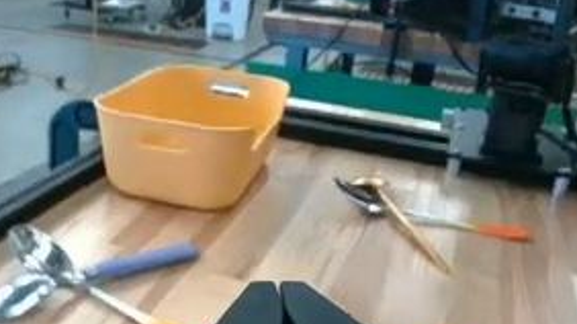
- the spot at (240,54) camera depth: 198.0 in.
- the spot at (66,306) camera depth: 16.0 in.
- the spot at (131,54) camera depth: 192.4 in.
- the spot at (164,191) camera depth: 22.4 in.
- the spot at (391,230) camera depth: 22.6 in.
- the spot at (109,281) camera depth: 17.3 in.
